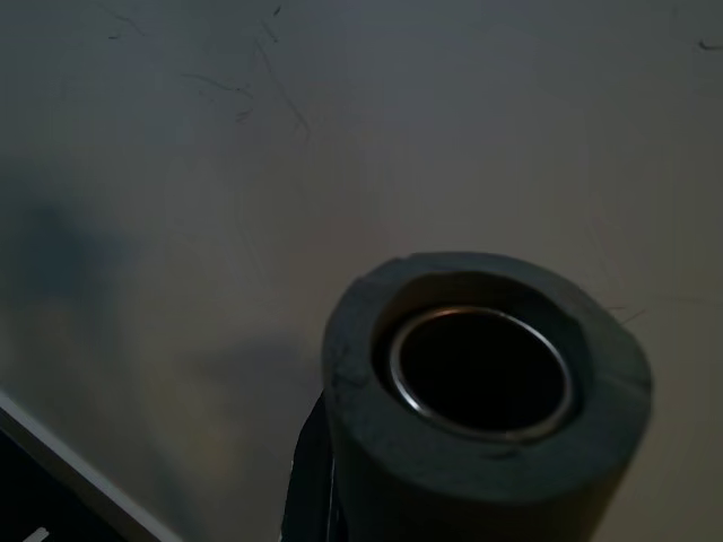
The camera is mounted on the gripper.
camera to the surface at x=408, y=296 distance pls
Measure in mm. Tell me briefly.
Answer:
The surface at x=408, y=296 has a depth from the camera of 68 mm.
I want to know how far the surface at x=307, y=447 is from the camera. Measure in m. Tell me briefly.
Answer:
From the viewpoint of this photo, the surface at x=307, y=447 is 0.075 m away.
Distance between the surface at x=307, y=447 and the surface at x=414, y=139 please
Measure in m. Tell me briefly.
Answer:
The distance separating the surface at x=307, y=447 and the surface at x=414, y=139 is roughly 0.185 m.
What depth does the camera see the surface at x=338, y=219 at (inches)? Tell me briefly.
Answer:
Seen from the camera, the surface at x=338, y=219 lies at a depth of 10.7 in.
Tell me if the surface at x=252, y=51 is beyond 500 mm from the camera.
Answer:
No.
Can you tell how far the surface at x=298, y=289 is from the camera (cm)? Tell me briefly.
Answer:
Looking through the camera, the surface at x=298, y=289 is about 30.7 cm away.
